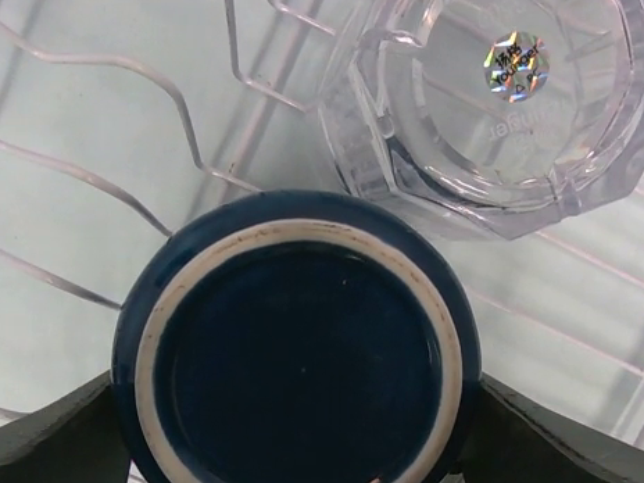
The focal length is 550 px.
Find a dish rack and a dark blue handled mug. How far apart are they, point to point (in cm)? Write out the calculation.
Dish rack: at (14, 106), depth ≈ 20.7 cm
Dark blue handled mug: at (296, 354), depth ≈ 11.9 cm
Offset in the image plane ≈ 14.1 cm
Depth offset = 20.7 − 11.9 = 8.8 cm
Total distance = √(offset in the image plane² + depth offset²) = √(14.1² + 8.8²) = 16.6 cm
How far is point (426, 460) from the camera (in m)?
0.123
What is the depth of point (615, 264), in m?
0.221
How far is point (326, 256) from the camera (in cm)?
11.5
